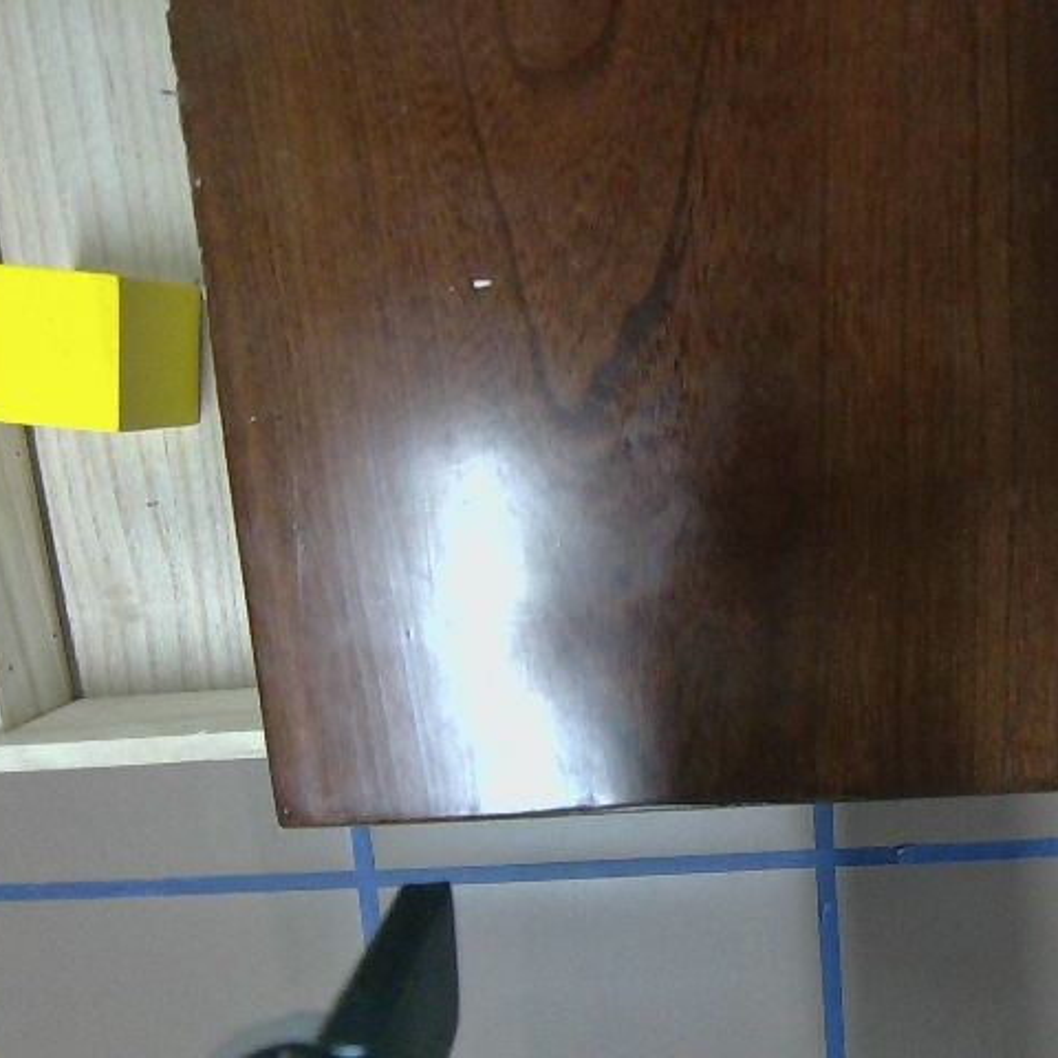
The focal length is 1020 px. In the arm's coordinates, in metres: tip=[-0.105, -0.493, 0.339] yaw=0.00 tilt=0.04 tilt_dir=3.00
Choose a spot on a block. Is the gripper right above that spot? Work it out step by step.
Block: pixel (84, 351)
Where the gripper would land: (745, 680)
Offset right in the image ≈ -0.210 m
Offset up in the image ≈ 0.101 m
Image right, in the arm's axes = (cos(yaw), sin(yaw)) = (cos(0.00), sin(0.00)) = (1.000, 0.000)
Image up, in the arm's axes = (-sin(yaw), cos(yaw)) = (0.000, 1.000)
Move = offset right × image right + offset up × image up = -0.210 × (1.000, 0.000) + 0.101 × (0.000, 1.000) = (-0.210, 0.101) m
Goal = tip + move = (-0.105, -0.493) + (-0.210, 0.101) = (-0.315, -0.392) m
Distance to move = √((-0.210)² + 0.101²) = 0.233 m
Lined up (within 0.02 m)? 0.233 ≥ 0.02, so no
